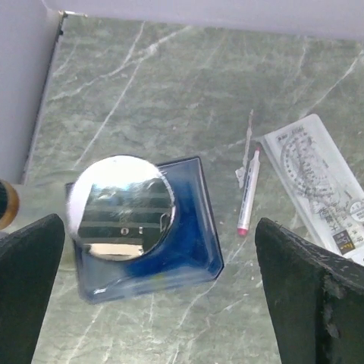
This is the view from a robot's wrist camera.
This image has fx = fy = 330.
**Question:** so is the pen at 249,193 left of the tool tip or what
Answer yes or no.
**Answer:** No.

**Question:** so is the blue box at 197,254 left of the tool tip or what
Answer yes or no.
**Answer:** No.

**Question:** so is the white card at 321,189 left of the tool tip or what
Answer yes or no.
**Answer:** No.

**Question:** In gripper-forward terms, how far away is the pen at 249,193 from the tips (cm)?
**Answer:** 16.2

